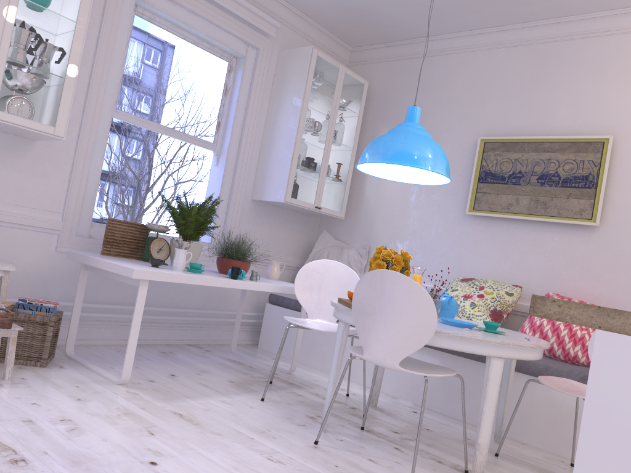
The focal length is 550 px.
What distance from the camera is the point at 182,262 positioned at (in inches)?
124

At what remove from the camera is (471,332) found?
2476 mm

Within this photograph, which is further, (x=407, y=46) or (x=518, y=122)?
(x=407, y=46)

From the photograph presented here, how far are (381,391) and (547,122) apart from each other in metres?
2.34

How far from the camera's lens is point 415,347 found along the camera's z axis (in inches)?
89.9

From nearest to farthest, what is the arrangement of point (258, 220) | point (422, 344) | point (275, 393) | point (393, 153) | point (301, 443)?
point (422, 344) → point (301, 443) → point (393, 153) → point (275, 393) → point (258, 220)

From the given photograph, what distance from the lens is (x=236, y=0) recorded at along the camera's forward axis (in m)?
4.18

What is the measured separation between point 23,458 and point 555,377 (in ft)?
8.01

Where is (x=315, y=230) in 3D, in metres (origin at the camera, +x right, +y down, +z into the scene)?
(0.00, -0.06, 5.35)

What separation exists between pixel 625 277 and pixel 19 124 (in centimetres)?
378

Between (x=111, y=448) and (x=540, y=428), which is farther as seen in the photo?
(x=540, y=428)

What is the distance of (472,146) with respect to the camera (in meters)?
4.46

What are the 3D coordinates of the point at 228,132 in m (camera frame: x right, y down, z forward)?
(-0.71, -0.86, 4.50)

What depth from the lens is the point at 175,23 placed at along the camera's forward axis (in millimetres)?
4053

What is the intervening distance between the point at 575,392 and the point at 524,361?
24.1 inches

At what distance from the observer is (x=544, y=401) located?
313cm

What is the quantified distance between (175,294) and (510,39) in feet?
10.9

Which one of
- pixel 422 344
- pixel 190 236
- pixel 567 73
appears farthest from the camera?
pixel 567 73

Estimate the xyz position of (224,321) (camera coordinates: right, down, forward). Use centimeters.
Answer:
(-75, 70, 452)

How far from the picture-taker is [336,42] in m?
5.21

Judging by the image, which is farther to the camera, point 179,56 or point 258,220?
point 258,220

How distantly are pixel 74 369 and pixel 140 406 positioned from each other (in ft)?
2.14

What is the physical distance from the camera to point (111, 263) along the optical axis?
293cm
